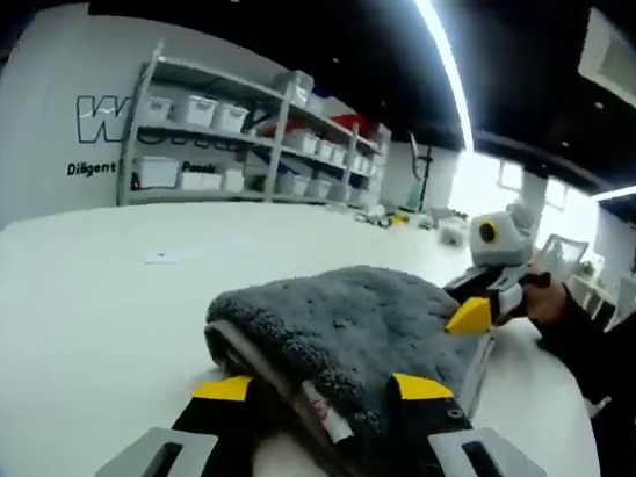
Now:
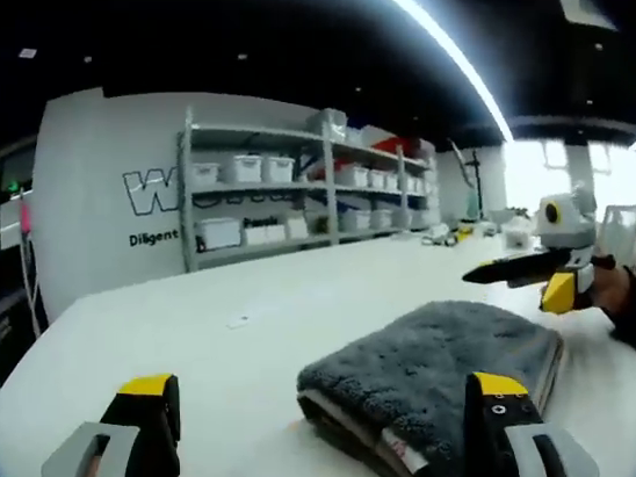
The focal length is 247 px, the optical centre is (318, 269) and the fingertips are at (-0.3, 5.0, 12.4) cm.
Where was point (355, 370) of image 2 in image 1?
[278, 307]
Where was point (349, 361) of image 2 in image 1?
[272, 296]
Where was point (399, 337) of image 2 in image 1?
[329, 288]
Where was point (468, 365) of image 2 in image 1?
[398, 334]
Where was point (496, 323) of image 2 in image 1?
[431, 301]
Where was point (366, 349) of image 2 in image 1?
[291, 290]
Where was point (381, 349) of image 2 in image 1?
[308, 294]
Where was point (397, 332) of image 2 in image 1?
[327, 283]
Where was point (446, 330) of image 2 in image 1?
[379, 293]
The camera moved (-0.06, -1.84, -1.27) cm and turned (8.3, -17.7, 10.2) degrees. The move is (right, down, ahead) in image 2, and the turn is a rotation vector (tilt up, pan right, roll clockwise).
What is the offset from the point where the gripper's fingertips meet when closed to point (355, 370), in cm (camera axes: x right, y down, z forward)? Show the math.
Match in image 1: (278, 307)
Lens distortion: too large to triangulate
Estimated depth ~ 13.4 cm
Right of the camera ~ 2.2 cm
Down from the camera ~ 5.9 cm
From the fingertips = (right, down, depth) - fingertips = (2.2, 5.9, 13.4) - (-0.3, 5.0, 12.4) = (2.5, 0.9, 1.0) cm
Is that point where the fingertips would close? maybe
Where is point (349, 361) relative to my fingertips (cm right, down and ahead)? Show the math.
Match in image 1: (272, 296)
Lens distortion: too large to triangulate
Estimated depth ~ 14.3 cm
Right of the camera ~ 1.9 cm
Down from the camera ~ 5.6 cm
From the fingertips = (right, down, depth) - fingertips = (1.9, 5.6, 14.3) - (-0.3, 5.0, 12.4) = (2.2, 0.6, 1.9) cm
Is that point where the fingertips would close? no
